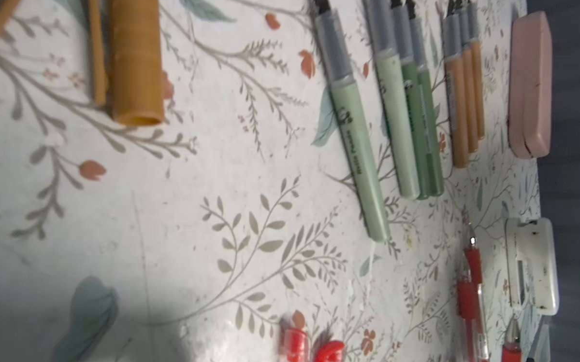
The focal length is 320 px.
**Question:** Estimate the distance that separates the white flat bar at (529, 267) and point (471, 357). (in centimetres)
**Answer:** 17.5 cm

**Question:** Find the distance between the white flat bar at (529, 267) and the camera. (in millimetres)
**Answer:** 411 mm

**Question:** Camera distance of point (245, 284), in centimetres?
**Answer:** 11.4 cm

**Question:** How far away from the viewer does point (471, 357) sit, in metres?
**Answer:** 0.290 m

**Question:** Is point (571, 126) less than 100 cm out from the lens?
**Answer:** yes

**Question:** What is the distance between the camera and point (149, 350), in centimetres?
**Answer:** 8.5 cm

